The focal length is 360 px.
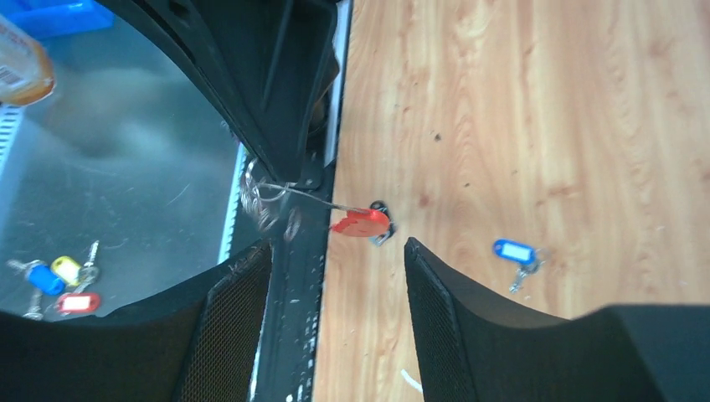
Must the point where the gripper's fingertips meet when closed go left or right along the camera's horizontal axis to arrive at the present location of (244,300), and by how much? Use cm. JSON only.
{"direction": "left", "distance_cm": 2.6}

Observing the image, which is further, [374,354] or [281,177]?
[374,354]

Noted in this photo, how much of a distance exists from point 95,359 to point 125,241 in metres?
0.482

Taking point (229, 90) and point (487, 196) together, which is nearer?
point (229, 90)

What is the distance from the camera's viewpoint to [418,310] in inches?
4.56

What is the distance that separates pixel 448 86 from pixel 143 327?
501 mm

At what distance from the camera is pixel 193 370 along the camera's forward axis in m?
0.075

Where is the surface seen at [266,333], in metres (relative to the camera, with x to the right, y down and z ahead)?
(-0.099, 0.157, 0.417)

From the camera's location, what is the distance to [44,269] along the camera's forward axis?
44.7 centimetres

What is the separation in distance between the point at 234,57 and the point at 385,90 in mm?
385

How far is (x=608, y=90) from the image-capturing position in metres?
0.480

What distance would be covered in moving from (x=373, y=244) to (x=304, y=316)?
0.384ft

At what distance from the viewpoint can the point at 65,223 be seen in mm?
469

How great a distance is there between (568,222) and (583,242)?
28mm

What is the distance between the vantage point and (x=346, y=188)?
0.463 m

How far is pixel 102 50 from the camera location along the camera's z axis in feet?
1.798

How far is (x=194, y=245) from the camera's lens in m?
0.451

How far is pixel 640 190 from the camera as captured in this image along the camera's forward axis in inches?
17.29

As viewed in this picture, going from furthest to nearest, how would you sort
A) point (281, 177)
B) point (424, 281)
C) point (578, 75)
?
point (578, 75) > point (281, 177) > point (424, 281)

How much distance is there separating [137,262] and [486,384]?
1.602 ft

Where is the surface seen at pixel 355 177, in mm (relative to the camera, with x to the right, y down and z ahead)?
(5, -28, 467)

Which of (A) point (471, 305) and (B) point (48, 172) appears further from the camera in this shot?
(B) point (48, 172)

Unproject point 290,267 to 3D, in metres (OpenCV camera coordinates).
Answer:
(-0.074, 0.083, 0.438)

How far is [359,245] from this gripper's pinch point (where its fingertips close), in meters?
0.294

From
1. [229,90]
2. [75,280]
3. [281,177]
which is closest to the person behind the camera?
[229,90]

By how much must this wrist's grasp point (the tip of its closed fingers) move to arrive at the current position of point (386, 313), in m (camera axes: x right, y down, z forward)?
(0.046, 0.113, 0.267)

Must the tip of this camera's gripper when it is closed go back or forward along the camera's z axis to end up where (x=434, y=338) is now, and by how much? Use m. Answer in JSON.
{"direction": "back", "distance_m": 0.056}
